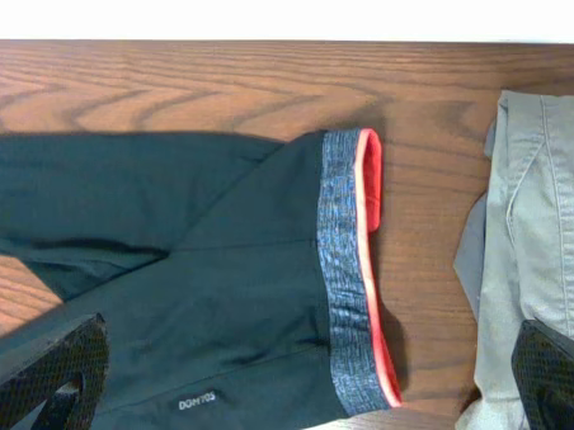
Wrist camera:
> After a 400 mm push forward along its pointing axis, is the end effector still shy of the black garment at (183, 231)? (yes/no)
No
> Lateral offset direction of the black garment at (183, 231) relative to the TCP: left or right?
left
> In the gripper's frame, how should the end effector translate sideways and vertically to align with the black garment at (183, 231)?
Left: 135 mm; down: 137 mm
